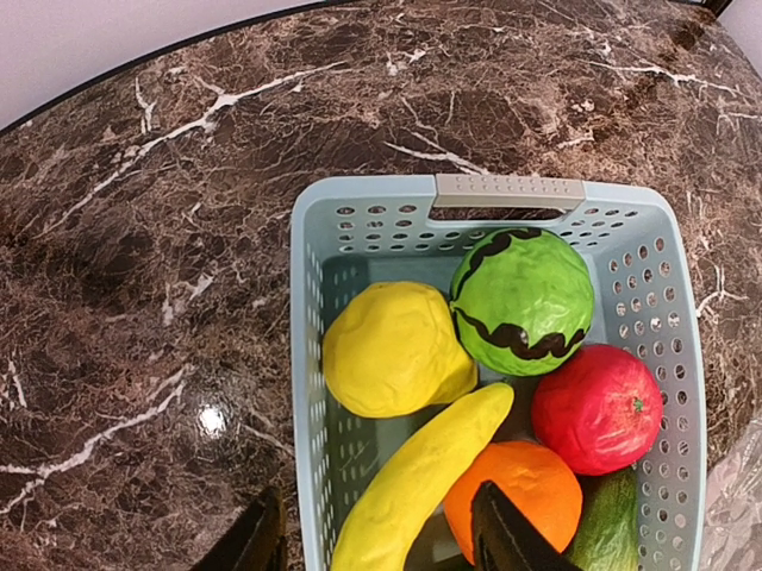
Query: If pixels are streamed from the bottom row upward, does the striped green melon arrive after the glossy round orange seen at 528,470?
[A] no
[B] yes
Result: [B]
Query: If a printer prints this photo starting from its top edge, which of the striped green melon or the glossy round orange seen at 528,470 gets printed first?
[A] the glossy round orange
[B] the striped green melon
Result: [B]
